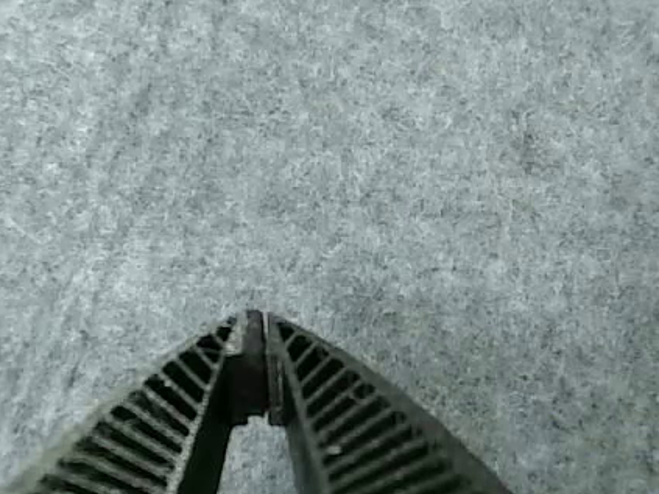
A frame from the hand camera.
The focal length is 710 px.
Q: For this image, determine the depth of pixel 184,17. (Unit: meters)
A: 0.165 meters or so.
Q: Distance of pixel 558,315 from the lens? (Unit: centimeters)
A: About 14.9 centimeters from the camera.
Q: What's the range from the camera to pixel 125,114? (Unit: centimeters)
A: Looks like 16.1 centimeters.
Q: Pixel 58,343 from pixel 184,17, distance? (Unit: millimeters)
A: 80 millimeters or so.
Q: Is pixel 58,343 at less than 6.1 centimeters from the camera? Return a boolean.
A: False
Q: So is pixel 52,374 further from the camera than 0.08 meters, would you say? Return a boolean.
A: True
